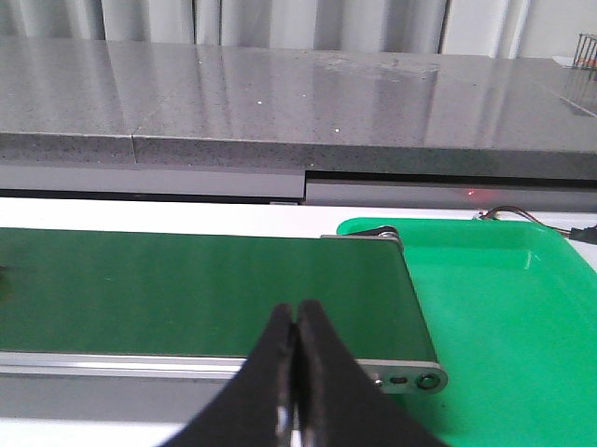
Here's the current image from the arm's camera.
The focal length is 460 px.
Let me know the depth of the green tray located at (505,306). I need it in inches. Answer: 18.4 in
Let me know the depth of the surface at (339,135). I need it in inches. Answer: 24.3 in
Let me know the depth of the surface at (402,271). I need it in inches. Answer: 15.8 in
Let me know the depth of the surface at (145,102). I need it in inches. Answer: 27.7 in
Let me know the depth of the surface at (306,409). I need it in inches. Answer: 3.3 in
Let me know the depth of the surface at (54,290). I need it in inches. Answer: 14.4 in
